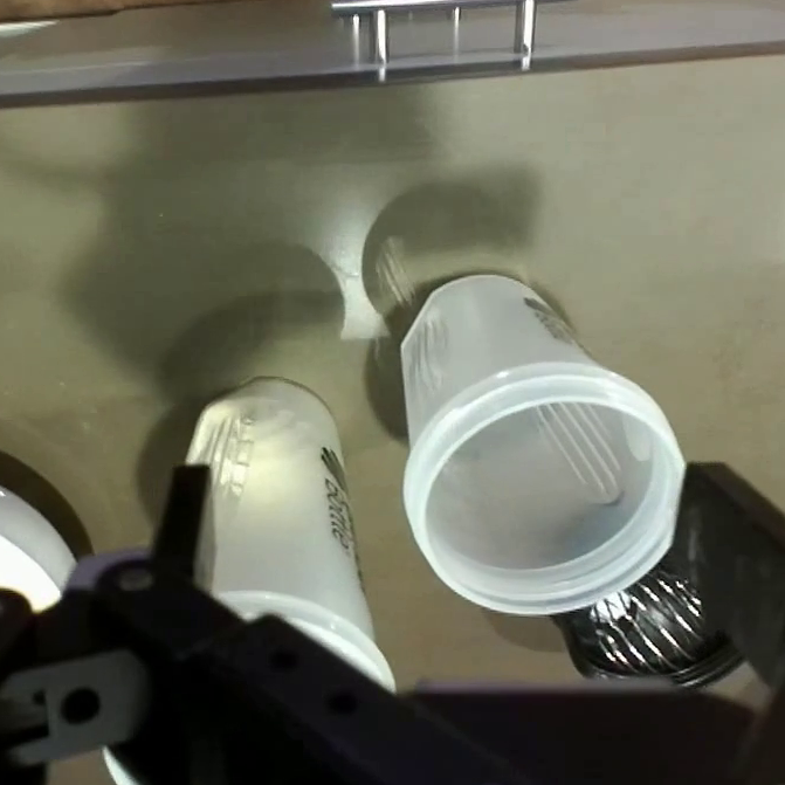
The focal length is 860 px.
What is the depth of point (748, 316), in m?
0.389
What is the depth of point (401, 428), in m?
0.418
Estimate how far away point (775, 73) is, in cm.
34.1
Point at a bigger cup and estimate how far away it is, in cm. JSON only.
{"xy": [546, 461], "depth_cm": 35.8}
